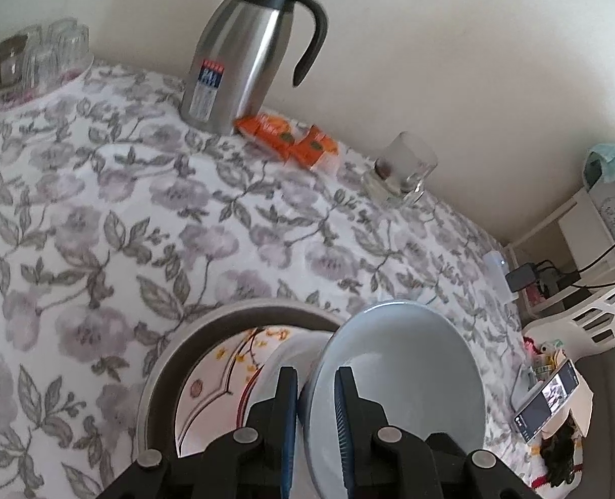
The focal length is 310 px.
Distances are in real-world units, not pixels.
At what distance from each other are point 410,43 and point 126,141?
47.8 centimetres

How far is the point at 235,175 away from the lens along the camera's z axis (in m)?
0.403

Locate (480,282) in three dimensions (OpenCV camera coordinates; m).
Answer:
(0.344, 0.056, 0.549)

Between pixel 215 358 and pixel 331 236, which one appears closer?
pixel 215 358

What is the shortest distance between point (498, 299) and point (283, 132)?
52.4cm

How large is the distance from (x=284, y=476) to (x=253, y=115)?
0.470 metres

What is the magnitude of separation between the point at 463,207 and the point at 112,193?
704 mm

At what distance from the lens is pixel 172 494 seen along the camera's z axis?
5.6 cm

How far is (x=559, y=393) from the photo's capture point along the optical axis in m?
0.377

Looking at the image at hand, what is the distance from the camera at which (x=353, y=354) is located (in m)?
0.150

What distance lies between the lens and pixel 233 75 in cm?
37.1

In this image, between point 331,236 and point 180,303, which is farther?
point 331,236

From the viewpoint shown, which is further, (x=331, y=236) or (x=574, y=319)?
(x=574, y=319)

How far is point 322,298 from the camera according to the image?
14.30 inches

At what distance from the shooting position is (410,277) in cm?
44.7

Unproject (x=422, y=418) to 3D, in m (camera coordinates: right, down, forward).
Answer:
(0.067, 0.095, 0.150)

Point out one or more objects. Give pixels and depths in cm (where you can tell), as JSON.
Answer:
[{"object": "flower-patterned plate", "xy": [217, 394], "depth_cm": 22.1}, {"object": "pale blue bowl", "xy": [406, 394], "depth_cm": 15.4}, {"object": "white bowl", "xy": [290, 354]}, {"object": "grey-rimmed dish", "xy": [162, 379], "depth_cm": 19.0}]

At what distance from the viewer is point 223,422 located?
21.2 cm
